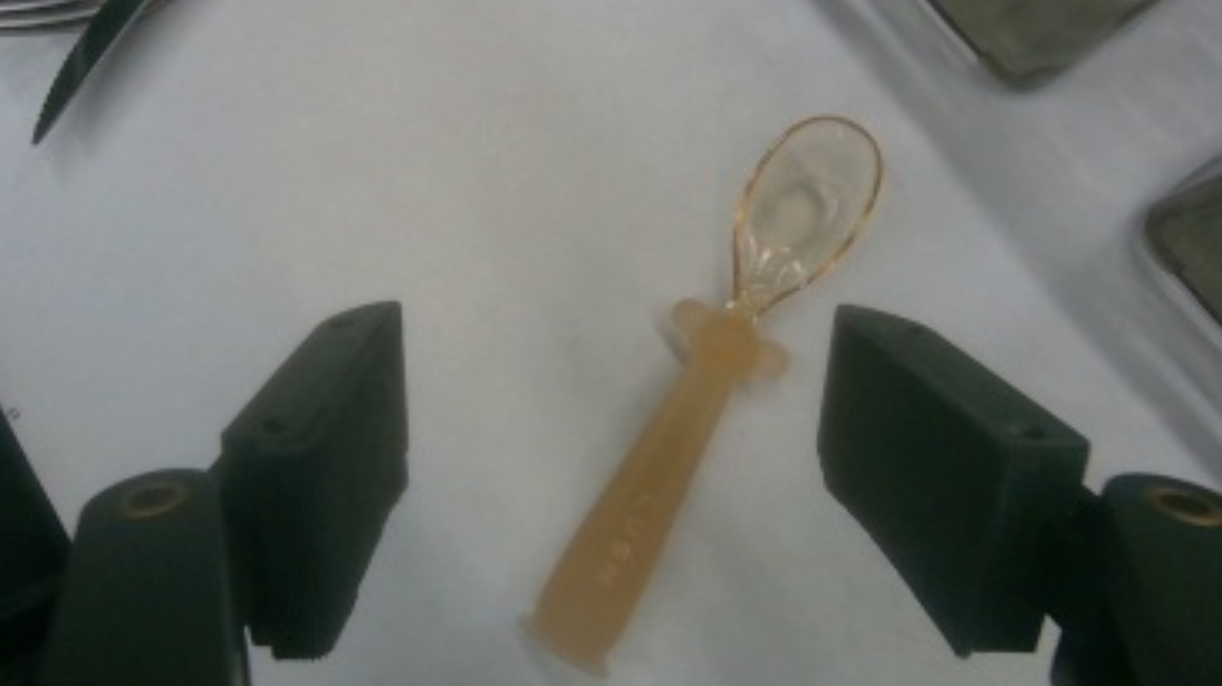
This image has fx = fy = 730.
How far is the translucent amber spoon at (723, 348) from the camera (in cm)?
16.7
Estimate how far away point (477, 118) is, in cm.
18.1
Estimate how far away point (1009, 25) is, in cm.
16.4
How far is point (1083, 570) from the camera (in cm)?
6.4
